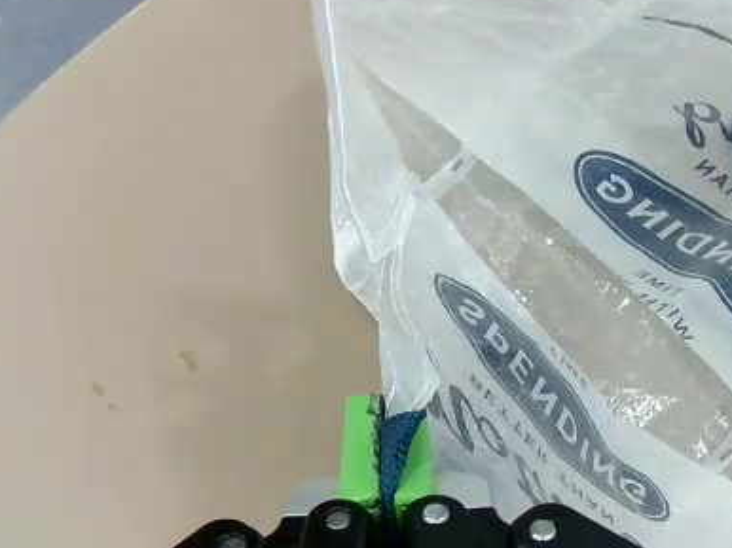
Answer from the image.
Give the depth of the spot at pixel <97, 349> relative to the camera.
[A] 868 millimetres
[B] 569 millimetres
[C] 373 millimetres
[C]
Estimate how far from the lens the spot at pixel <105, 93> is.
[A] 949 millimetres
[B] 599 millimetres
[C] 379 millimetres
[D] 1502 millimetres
[C]
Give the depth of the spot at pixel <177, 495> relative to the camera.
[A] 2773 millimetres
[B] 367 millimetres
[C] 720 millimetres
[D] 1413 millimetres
[B]
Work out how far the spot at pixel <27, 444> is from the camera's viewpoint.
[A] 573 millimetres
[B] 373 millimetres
[B]
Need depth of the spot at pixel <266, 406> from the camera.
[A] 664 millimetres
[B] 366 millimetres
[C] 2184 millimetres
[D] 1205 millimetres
[B]
